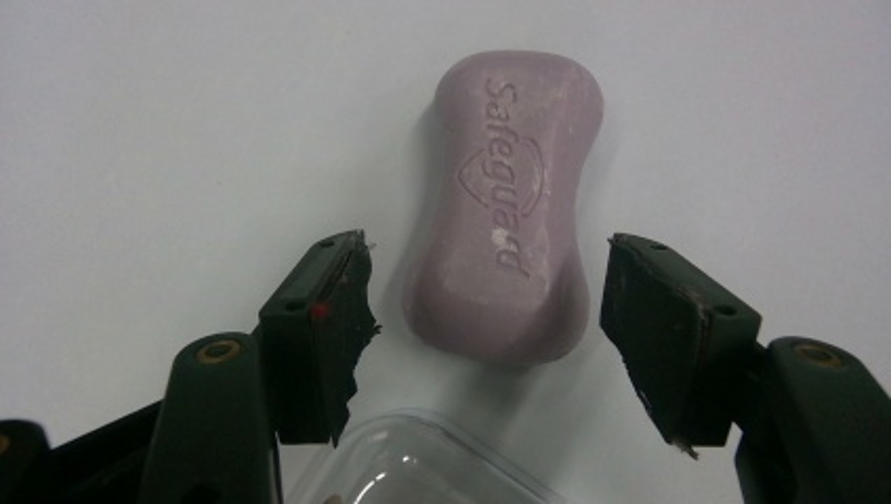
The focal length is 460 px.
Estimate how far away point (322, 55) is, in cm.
17.4
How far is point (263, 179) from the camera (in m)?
0.163
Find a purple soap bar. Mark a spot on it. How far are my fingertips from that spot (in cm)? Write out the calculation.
Where the fingertips would meet: pixel (484, 282), depth ≈ 11.4 cm
Purple soap bar: pixel (496, 307), depth ≈ 11.3 cm
Forward = object depth - fingertip depth = 11.3 - 11.4 = -0.1 cm
Right of the fingertips ≈ 0.3 cm
Down from the fingertips ≈ 0.6 cm
Distance = sqrt(forward^2 + right^2 + down^2) = sqrt((-0.1)^2 + 0.3^2 + 0.6^2) = 0.7 cm
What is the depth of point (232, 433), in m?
0.054
